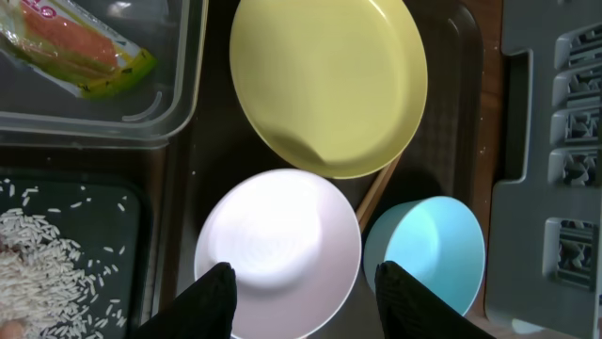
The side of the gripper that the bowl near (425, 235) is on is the right.
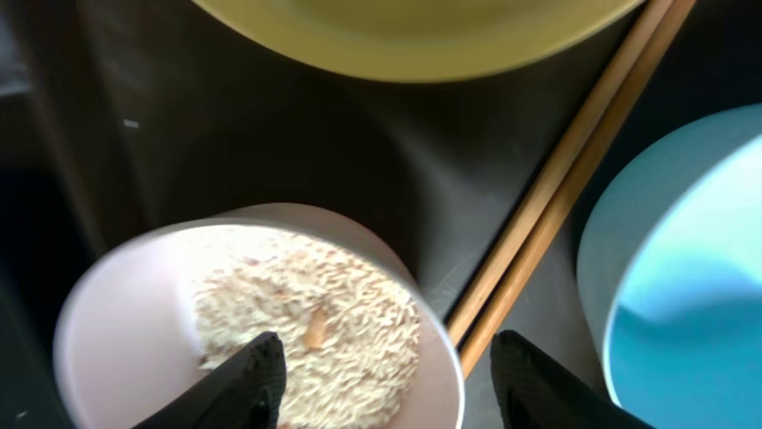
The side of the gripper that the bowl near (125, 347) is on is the left.
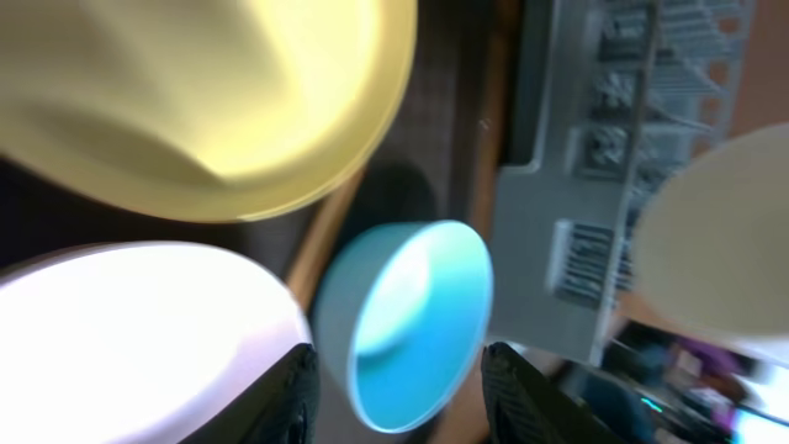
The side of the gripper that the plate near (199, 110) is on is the left.
